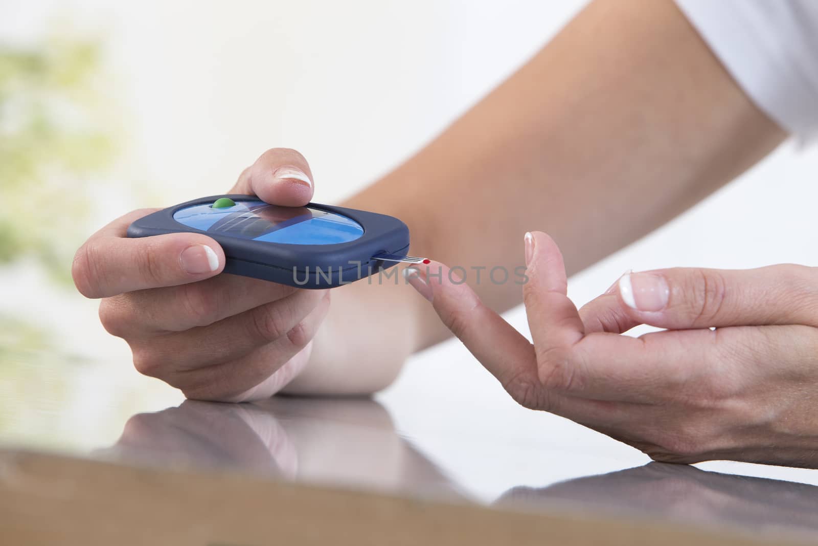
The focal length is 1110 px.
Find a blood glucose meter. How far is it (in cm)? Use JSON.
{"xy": [287, 239], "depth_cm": 32.7}
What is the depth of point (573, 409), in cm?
32.1
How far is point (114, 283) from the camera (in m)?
0.355
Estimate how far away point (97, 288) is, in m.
0.359
